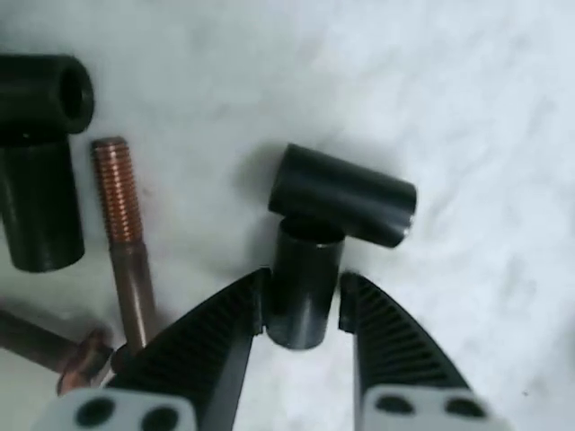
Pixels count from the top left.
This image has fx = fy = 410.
The point at (530,22) has a depth from the camera of 9.7 cm.
Measured from the camera, the point at (446,135) is 11.1 cm away.
The vector from the point at (112,65) to the point at (321,112) has a length of 5.8 cm.
The scene depth at the point at (456,279) is 13.1 cm.
